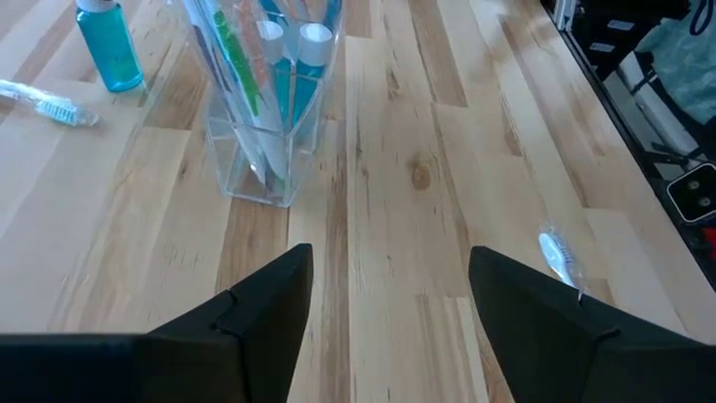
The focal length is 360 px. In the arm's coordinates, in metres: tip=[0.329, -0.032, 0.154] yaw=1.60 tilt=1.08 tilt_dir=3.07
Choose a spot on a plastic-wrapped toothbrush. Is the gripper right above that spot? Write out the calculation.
Plastic-wrapped toothbrush: pixel (56, 106)
Spot straight below the gripper: (335, 393)
Gap right in the picture ≈ -0.230 m
Gap up in the picture ≈ 0.181 m
Picture right, in the arm's axes = (cos(yaw), sin(yaw)) = (cos(1.60), sin(1.60)) = (-0.029, 1.000)
Picture up, in the arm's axes = (-sin(yaw), cos(yaw)) = (-1.000, -0.029)
Move = gap right × picture right + gap up × picture up = -0.230 × (-0.029, 1.000) + 0.181 × (-1.000, -0.029) = (-0.174, -0.235) m
Goal = tip + move = (0.329, -0.032) + (-0.174, -0.235) = (0.155, -0.267) m
Distance to move = √((-0.174)² + (-0.235)²) = 0.292 m
Lined up (within 0.02 m)? 0.292 ≥ 0.02, so no
